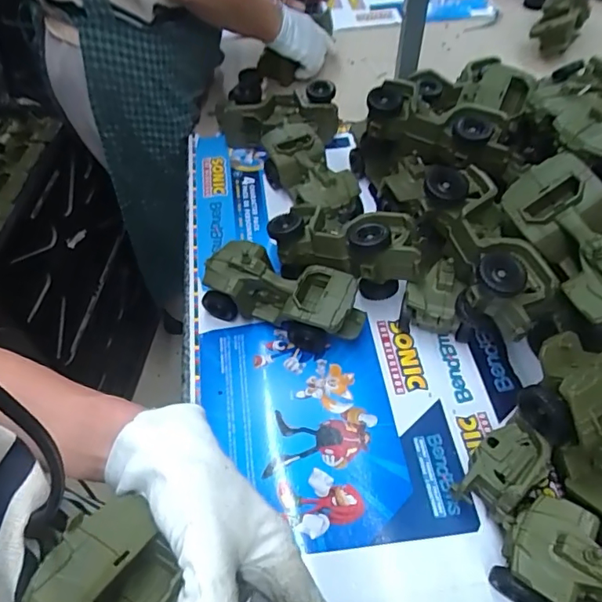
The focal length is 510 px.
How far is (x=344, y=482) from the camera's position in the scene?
0.51m

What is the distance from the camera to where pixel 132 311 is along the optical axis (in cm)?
122.0

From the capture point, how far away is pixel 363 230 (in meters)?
0.56

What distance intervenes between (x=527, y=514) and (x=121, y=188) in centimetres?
76.8

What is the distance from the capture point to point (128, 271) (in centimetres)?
122.6

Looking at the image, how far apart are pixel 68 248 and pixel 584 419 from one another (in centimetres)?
87.6

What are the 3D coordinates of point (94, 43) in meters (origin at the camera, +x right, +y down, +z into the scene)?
(-0.279, -0.347, 0.679)

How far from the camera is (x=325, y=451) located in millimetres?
528

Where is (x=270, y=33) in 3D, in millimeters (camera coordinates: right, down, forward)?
(-50, -425, 810)

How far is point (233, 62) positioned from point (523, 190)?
28.60 inches

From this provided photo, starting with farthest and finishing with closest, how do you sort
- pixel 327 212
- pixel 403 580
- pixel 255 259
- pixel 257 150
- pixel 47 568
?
pixel 257 150 → pixel 327 212 → pixel 255 259 → pixel 403 580 → pixel 47 568

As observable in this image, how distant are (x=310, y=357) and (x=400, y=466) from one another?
0.15 meters

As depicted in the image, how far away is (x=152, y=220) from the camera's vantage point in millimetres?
928

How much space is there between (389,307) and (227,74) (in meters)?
0.69

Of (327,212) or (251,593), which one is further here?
(327,212)

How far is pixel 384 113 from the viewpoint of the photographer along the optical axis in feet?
2.12

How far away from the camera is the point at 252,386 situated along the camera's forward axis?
1.886 feet

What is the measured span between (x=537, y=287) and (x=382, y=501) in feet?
0.83

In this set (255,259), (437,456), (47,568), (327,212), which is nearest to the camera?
(47,568)

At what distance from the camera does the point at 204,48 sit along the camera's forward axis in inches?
29.76

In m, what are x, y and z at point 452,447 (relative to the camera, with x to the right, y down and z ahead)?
(0.155, 0.150, 0.531)

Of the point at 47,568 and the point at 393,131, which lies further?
the point at 393,131

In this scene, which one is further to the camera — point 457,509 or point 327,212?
point 327,212
